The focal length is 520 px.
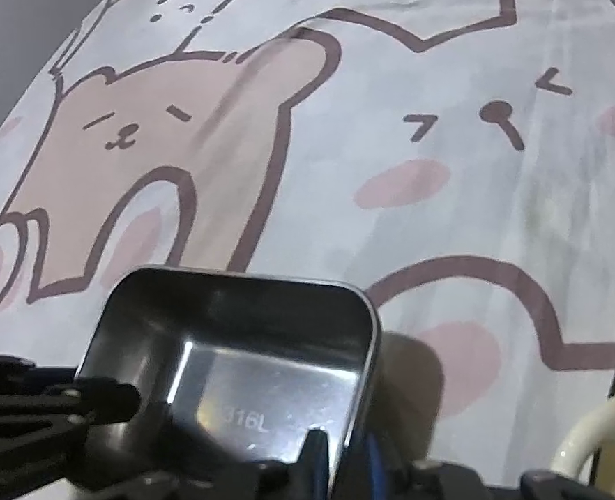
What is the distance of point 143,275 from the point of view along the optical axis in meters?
0.217

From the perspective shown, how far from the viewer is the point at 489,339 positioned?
0.208m

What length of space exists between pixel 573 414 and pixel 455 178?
13.3 cm

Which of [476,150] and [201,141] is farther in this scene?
[201,141]

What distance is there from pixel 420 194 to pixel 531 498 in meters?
0.203

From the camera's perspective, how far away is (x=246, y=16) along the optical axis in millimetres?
441

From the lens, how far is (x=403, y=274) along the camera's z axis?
0.241 metres

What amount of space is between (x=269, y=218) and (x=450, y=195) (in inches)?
3.97

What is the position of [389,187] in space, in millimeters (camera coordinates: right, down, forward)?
(43, -33, 271)

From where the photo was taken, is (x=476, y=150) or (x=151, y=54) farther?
(x=151, y=54)

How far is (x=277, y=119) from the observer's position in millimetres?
337

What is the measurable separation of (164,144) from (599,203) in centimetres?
29.5

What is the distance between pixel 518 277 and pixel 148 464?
0.602 feet

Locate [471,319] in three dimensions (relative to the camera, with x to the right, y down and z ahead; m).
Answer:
(0.071, 0.029, 0.216)

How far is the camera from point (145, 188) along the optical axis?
1.159 feet

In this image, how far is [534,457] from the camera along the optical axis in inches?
6.90

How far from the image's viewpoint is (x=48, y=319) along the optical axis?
32.6 cm

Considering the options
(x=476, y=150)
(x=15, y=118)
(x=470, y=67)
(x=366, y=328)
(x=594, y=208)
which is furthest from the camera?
(x=15, y=118)

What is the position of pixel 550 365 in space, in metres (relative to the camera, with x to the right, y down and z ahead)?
(0.099, 0.045, 0.192)

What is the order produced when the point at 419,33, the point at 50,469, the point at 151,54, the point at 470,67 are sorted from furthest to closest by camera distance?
the point at 151,54
the point at 419,33
the point at 470,67
the point at 50,469

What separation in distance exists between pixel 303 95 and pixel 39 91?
0.406m

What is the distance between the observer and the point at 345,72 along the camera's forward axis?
0.341 m

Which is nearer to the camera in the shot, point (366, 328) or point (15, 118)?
point (366, 328)
